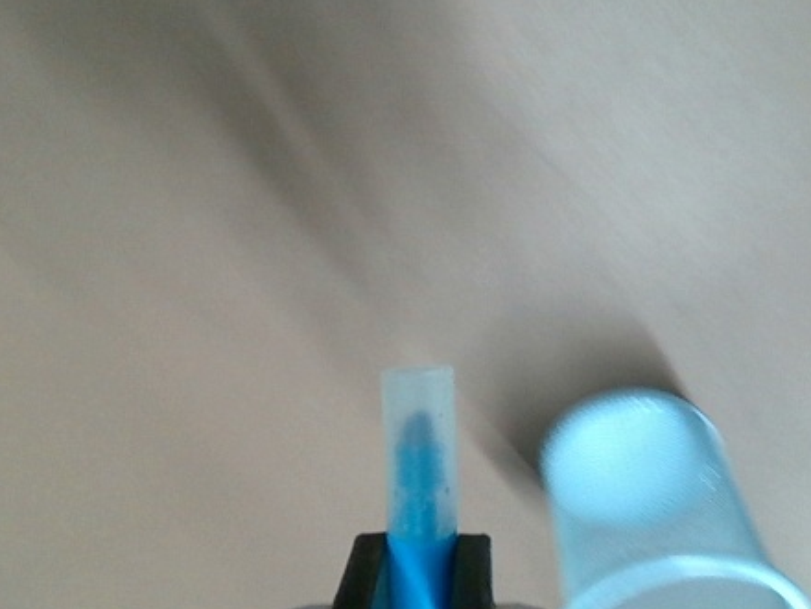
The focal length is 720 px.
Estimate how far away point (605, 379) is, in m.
0.303
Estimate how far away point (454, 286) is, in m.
0.281
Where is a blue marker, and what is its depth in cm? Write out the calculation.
Pixel: (417, 394)
Endpoints: (392, 561), (451, 559)
Span in the image = sqrt((451 - 392)**2 + (561 - 559)**2) = 59 px
Physical span ~ 1.2 cm
Distance = focal length * physical span / span in the image = 720 * 1.2 / 59 = 14.6 cm
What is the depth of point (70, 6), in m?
0.227
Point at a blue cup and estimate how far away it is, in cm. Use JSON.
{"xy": [662, 558], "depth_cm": 23.2}
